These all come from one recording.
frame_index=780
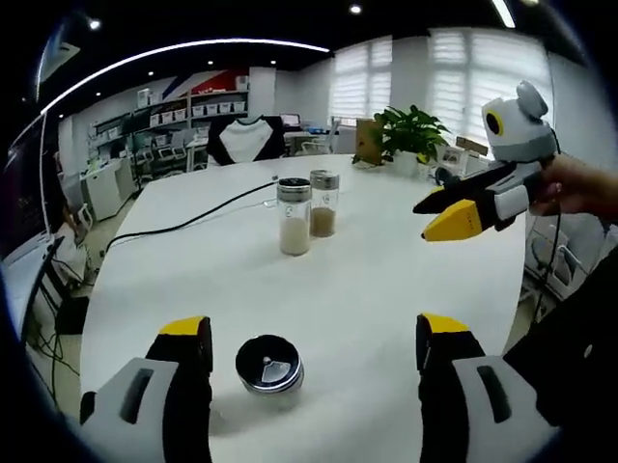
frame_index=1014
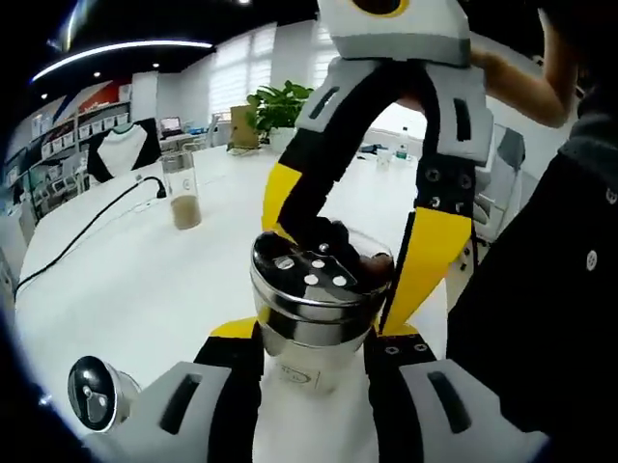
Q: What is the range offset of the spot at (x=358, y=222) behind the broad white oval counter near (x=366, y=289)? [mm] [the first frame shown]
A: 182 mm
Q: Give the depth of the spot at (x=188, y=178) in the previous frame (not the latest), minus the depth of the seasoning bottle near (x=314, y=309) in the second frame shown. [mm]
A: 696 mm
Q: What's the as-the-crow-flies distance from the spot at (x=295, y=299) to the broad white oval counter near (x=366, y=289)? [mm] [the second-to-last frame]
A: 103 mm
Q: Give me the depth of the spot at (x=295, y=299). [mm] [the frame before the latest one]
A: 262 mm
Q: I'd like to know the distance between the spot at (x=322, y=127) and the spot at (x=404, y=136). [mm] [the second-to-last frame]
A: 3544 mm
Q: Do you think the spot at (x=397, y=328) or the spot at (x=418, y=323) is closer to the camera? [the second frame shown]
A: the spot at (x=397, y=328)
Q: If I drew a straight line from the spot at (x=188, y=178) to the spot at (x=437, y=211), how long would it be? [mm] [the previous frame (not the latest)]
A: 917 mm
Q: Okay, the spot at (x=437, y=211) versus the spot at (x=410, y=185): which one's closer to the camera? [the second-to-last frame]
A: the spot at (x=437, y=211)
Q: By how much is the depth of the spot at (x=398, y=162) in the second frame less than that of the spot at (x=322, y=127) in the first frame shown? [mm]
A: 2801 mm
